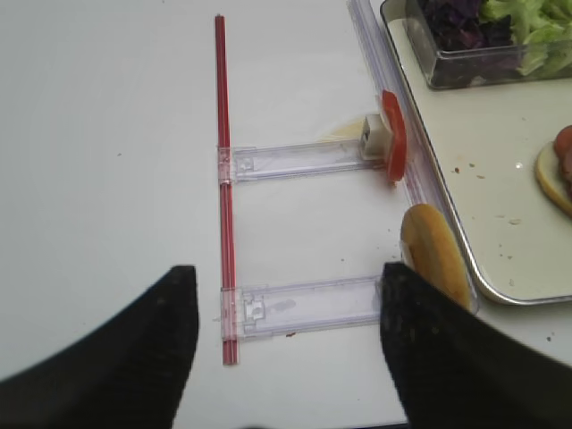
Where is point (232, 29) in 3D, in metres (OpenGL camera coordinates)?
(-0.064, 0.194, -0.518)

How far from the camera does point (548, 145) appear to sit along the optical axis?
0.393m

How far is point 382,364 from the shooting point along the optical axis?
310mm

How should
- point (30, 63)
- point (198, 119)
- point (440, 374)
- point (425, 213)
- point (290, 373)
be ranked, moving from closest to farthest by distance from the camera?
point (440, 374) < point (425, 213) < point (290, 373) < point (198, 119) < point (30, 63)

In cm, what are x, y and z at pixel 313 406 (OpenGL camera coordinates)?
(1.8, -14.3, -29.7)

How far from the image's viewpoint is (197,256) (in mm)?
359

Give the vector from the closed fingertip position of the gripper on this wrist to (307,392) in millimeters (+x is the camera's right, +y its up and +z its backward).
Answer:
(13, -108, -180)

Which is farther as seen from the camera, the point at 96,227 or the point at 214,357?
the point at 96,227

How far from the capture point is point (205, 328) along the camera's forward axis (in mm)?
327

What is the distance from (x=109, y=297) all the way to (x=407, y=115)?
0.314 m

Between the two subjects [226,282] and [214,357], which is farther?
[226,282]

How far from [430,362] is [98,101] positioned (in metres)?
0.453

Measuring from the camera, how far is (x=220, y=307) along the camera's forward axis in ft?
1.100

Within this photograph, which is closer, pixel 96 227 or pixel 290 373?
pixel 290 373

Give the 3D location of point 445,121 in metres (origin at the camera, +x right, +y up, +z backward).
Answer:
(0.155, 0.070, -0.429)

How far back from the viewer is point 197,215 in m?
0.380

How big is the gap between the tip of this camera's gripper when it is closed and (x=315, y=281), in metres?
0.228

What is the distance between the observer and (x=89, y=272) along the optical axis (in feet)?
1.163

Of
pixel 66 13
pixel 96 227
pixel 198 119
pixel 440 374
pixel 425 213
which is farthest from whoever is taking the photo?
pixel 66 13

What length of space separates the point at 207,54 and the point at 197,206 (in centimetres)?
20.1

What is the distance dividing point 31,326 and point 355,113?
0.335 metres

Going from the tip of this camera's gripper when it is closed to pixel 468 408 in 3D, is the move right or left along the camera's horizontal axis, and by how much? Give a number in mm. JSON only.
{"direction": "right", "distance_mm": 27}

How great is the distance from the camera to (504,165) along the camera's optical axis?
0.398m

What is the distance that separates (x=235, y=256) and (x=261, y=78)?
8.29 inches

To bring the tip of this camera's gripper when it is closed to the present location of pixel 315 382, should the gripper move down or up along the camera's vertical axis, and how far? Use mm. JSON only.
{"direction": "down", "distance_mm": 102}

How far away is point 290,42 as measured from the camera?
50.3cm

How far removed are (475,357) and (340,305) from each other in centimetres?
26.8
